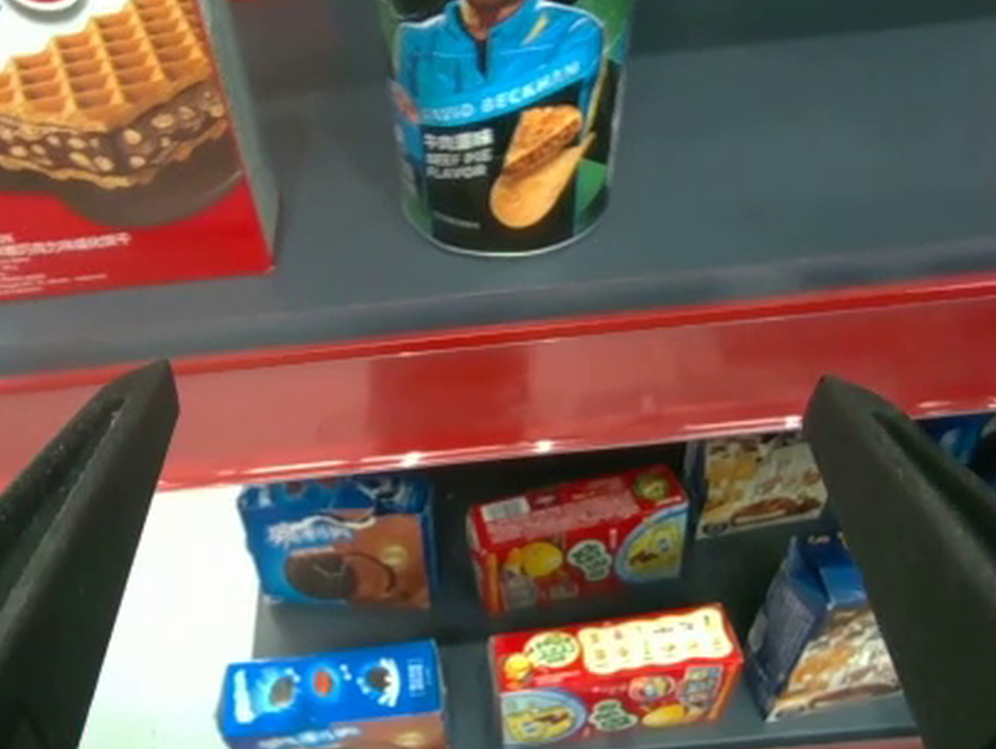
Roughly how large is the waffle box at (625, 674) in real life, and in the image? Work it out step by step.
Real size ≈ 14.4 cm
Opposite edges: (500, 692), (740, 658)
Size in the image = √((740 - 500)² + (692 - 658)²) = 242 px
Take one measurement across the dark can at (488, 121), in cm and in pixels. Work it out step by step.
Real size ≈ 6.1 cm
Opposite edges: (395, 121), (615, 121)
Size in the image = 615 - 395 = 220 px
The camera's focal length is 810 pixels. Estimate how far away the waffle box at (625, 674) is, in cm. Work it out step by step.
Depth = focal length · real size / size in the image = 810 · 14.4 / 242 = 48.2 cm
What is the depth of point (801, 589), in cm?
46.5
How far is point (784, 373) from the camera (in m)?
0.24
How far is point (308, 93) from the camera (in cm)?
31.5
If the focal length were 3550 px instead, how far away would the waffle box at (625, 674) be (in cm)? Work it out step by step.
Depth = focal length · real size / size in the image = 3550 · 14.4 / 242 = 211.2 cm
